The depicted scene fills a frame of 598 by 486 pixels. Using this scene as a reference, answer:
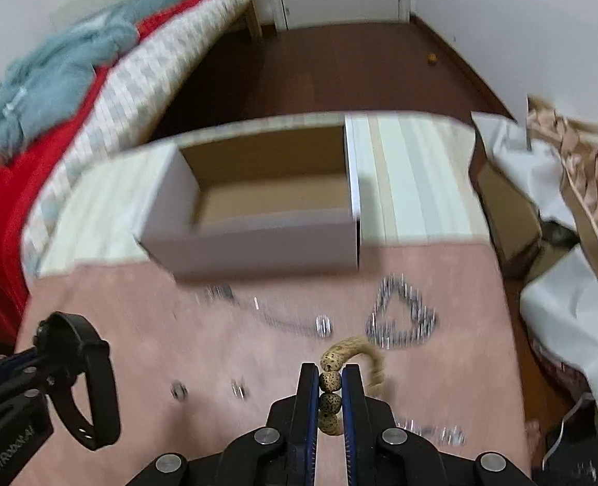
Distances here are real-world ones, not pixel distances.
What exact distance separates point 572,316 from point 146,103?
0.988m

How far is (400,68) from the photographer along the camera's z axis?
135.7 centimetres

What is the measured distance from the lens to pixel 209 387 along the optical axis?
0.232 m

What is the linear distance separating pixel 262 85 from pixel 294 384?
1.467m

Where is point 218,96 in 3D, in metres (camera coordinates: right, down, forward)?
(-0.396, -0.717, 1.407)

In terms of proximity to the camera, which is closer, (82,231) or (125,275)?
(125,275)

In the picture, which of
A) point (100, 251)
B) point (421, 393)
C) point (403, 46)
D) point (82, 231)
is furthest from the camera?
point (403, 46)

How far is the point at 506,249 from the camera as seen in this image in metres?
0.621

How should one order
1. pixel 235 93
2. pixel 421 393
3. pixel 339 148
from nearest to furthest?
pixel 421 393, pixel 339 148, pixel 235 93

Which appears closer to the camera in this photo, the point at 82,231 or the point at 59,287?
the point at 59,287

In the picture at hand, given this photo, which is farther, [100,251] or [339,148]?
[100,251]

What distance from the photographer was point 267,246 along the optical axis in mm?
255

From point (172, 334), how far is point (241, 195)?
0.161m

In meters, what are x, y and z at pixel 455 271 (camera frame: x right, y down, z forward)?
(0.135, 0.021, 0.253)

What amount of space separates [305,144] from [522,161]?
0.586 m

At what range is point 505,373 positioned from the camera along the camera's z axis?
0.196 meters

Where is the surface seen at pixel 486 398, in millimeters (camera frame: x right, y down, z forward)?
(141, 113, 189)

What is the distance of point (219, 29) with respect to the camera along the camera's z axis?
1.031 meters

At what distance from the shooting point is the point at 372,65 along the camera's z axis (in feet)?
4.587

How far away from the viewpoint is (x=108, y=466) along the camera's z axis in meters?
0.199

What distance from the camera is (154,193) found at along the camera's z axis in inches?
10.61

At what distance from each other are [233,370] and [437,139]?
341 millimetres

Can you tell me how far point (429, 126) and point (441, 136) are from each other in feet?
0.080
